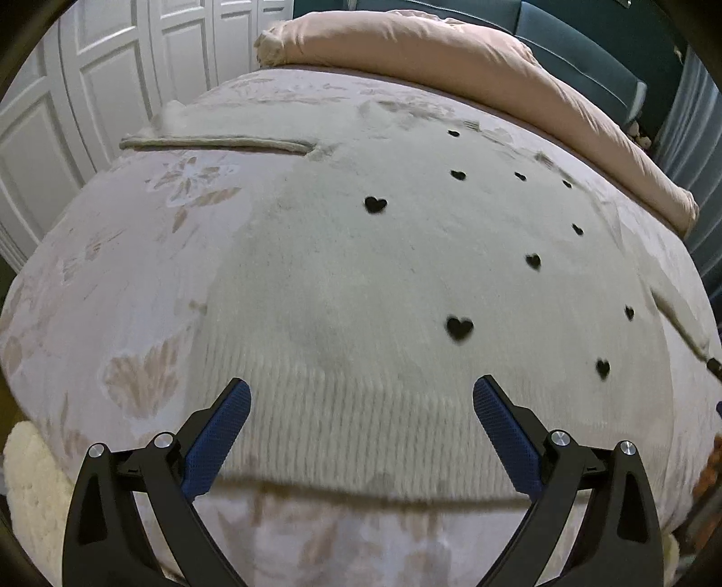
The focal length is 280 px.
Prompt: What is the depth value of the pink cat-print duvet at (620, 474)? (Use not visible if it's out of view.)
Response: not visible

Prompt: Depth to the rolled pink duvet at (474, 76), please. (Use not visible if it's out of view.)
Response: 19.0 inches

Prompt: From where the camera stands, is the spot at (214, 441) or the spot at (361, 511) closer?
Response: The spot at (214, 441)

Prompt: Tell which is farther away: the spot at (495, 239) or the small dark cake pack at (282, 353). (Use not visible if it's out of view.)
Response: not visible

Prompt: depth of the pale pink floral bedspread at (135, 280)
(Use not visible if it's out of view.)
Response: 6.6 inches

